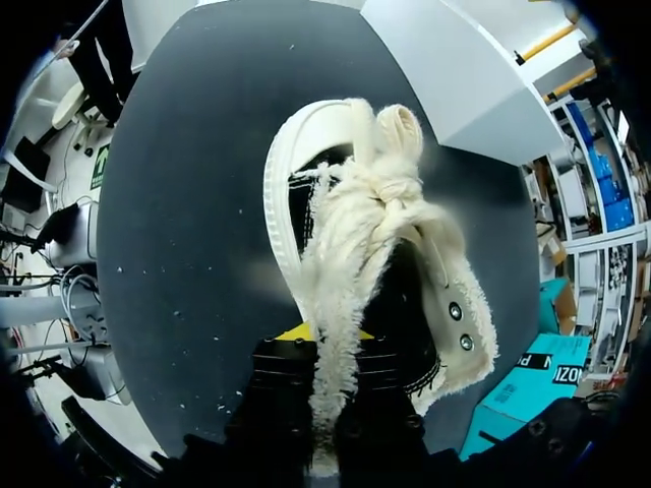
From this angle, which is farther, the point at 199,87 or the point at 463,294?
the point at 199,87

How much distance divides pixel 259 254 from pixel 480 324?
139 millimetres

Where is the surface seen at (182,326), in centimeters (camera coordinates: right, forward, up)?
(-10.7, 12.4, -6.3)

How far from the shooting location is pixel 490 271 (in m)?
0.22

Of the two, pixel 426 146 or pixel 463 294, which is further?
pixel 426 146

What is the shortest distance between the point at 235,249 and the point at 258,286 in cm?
3.1

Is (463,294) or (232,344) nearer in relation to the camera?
(463,294)

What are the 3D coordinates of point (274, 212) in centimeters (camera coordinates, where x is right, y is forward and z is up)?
(-2.7, 10.5, 1.4)

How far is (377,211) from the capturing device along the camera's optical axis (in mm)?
89

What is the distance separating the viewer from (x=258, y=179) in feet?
0.51

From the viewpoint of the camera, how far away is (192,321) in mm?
127

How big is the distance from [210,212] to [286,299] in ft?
0.28

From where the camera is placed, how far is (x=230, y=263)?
0.14m

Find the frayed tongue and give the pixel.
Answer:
[357,234]

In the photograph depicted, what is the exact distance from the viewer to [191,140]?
14.2 centimetres

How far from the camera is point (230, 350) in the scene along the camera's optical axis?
13.1 cm

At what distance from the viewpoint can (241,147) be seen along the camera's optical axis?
0.504ft

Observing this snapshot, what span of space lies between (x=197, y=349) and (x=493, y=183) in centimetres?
41.0
